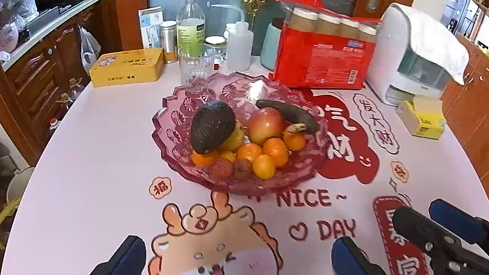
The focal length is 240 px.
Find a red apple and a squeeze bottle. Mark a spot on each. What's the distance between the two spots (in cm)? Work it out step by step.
Red apple: at (266, 125), depth ~ 36.6 cm
Squeeze bottle: at (239, 45), depth ~ 51.9 cm
Offset across the image ~ 23.9 cm
Depth offset = 51.9 - 36.6 = 15.3 cm
Straight-line distance = sqrt(offset across the image**2 + depth offset**2) = sqrt(23.9**2 + 15.3**2) = 28.4 cm
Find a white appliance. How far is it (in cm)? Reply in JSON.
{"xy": [415, 62], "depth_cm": 43.9}
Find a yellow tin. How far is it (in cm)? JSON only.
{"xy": [128, 66], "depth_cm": 47.9}
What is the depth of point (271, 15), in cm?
56.4
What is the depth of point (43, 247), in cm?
26.3
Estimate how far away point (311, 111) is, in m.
0.39
